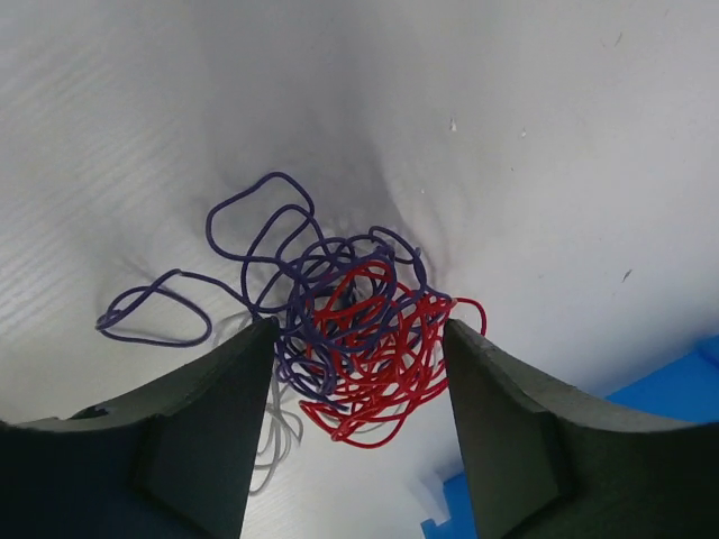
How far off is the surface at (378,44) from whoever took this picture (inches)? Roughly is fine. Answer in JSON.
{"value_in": 6}
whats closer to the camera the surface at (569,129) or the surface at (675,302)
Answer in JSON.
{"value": "surface at (569,129)"}
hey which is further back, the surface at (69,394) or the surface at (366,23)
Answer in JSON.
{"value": "surface at (69,394)"}
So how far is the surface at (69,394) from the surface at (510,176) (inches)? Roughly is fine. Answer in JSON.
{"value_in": 8}
